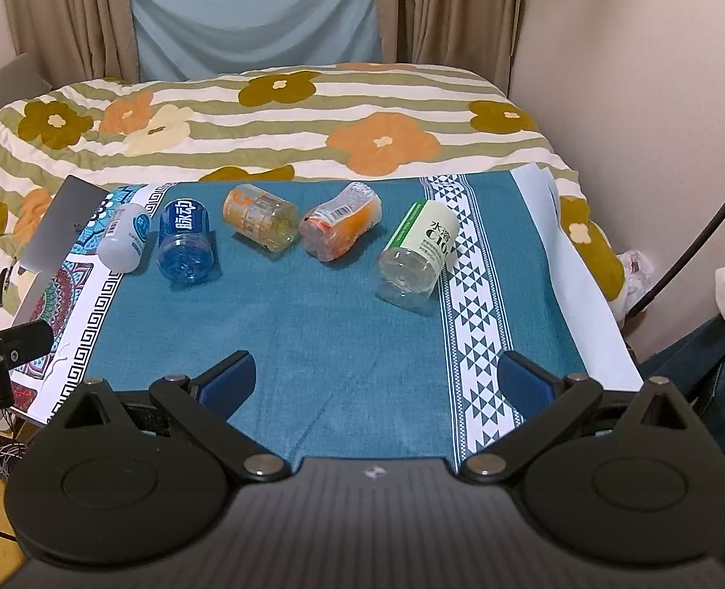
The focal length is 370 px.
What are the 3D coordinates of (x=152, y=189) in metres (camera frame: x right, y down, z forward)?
(-0.334, -0.159, 0.517)

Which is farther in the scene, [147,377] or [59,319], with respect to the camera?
[59,319]

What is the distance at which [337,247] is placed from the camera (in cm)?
39.5

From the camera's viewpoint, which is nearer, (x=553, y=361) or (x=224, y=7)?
(x=553, y=361)

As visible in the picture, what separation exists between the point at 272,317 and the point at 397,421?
0.17 m

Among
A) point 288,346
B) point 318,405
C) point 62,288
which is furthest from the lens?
point 62,288

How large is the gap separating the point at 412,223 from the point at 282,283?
0.503 feet

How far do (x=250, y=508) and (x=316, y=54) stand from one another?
1.74 m

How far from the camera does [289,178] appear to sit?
798 millimetres

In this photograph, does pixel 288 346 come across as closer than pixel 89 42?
Yes

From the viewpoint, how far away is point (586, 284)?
323mm

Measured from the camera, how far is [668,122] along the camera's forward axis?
55.3 cm

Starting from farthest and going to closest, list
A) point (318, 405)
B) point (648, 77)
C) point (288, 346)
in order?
1. point (648, 77)
2. point (288, 346)
3. point (318, 405)

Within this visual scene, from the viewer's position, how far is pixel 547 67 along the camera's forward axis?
992 mm

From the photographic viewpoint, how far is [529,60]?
108.8 cm

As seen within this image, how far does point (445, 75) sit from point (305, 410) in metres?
1.28

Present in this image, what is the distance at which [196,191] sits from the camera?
51.1 centimetres

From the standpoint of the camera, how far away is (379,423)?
1.032 feet

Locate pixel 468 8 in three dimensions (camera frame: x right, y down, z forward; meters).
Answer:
(0.417, -1.127, 1.142)

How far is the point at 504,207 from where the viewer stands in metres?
0.48

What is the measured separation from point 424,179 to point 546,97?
2.934ft

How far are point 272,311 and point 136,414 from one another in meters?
0.31

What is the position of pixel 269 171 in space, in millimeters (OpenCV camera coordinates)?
(-213, -279, 814)
